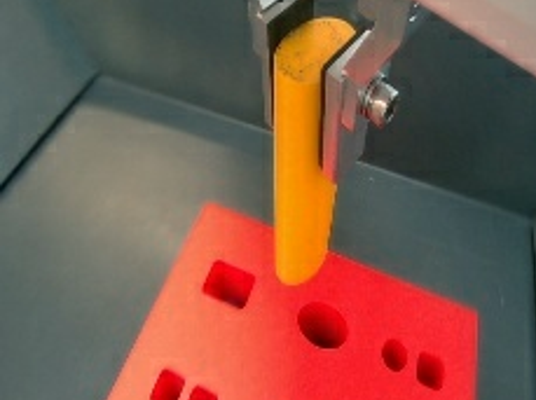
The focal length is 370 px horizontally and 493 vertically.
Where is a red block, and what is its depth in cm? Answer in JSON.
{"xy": [375, 373], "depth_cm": 25.1}
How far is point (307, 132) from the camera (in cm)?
13.1
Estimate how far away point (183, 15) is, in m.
0.390
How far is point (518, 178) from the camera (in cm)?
36.3
